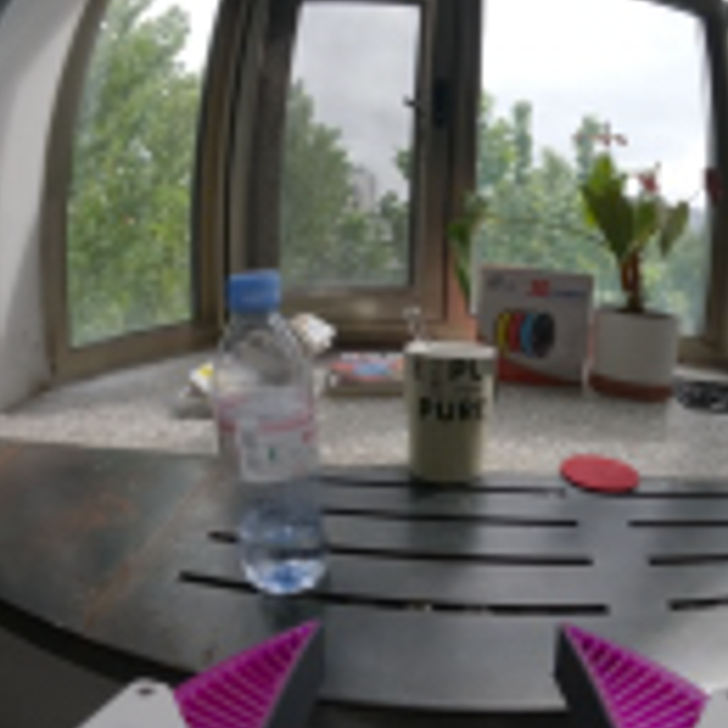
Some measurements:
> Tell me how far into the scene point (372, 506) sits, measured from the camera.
I'd say 0.435 metres.
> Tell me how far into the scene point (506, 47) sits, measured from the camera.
I'd say 1.038 metres.
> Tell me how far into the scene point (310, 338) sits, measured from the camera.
I'd say 0.864 metres.
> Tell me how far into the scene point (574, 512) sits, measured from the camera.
I'd say 0.408 metres.
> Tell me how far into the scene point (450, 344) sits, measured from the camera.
I'd say 0.515 metres.
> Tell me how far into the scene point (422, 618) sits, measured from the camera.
I'd say 0.287 metres.
